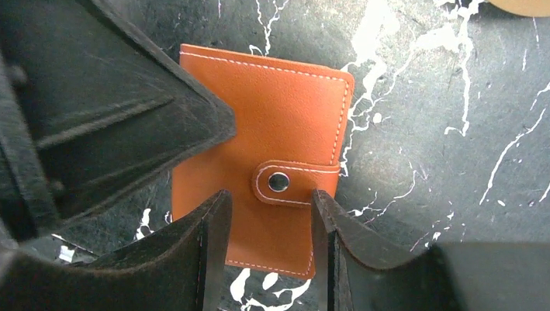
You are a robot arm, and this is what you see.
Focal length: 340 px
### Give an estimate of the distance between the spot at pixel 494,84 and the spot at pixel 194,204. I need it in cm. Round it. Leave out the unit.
15

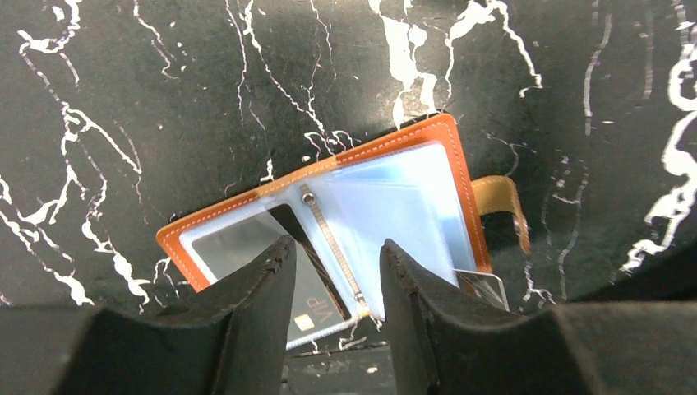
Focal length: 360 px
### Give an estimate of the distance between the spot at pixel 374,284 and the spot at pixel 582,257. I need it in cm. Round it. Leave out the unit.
13

